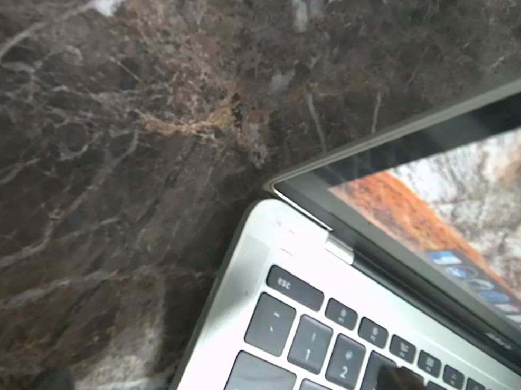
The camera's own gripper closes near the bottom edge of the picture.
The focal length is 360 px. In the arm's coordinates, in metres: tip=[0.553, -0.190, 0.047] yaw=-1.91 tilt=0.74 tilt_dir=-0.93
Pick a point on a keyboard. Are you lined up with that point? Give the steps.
Keyboard: pixel (304, 329)
Where the gripper would land if it went straight down: (199, 361)
Offset right in the image ≈ 0.040 m
Offset up in the image ≈ 0.004 m
Image right, in the arm's axes = (cos(yaw), sin(yaw)) = (cos(-1.91), sin(-1.91)) = (-0.333, -0.943)
Image up, in the arm's axes = (-sin(yaw), cos(yaw)) = (0.943, -0.333)
Move = offset right × image right + offset up × image up = 0.040 × (-0.333, -0.943) + 0.004 × (0.943, -0.333) = (-0.010, -0.039) m
Goal = tip + move = (0.553, -0.190) + (-0.010, -0.039) = (0.543, -0.229) m
Length of the move = √((-0.010)² + (-0.039)²) = 0.040 m
Lined up (within 0.02 m)? 0.040 ≥ 0.02, so no
